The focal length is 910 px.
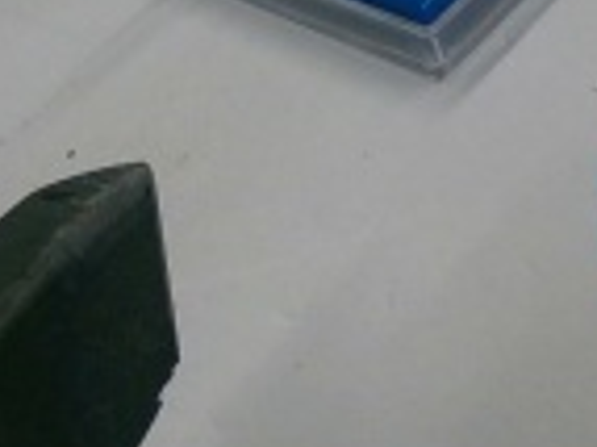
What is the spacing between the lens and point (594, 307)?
5.90 inches

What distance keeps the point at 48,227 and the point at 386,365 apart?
0.081 m

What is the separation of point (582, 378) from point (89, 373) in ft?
0.282

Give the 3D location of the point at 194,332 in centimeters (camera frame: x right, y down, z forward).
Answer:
(-1.9, 2.1, 17.6)

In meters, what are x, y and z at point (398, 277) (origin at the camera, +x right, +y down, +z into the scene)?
(0.019, 0.010, 0.167)

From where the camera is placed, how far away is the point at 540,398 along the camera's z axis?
14.3cm

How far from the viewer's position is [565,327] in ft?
0.489

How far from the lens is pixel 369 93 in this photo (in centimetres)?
20.1

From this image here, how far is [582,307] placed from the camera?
0.151m

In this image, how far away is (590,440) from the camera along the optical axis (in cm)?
13.6

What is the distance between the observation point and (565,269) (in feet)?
0.514

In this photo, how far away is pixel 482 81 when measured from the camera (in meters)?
0.192

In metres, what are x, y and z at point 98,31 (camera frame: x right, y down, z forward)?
(-0.049, -0.049, 0.247)

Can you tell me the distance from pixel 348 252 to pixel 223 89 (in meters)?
0.061

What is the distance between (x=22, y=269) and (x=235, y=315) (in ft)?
0.309

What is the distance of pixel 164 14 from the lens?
0.796 feet

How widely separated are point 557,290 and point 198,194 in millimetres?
81

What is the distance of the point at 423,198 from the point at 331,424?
49 millimetres
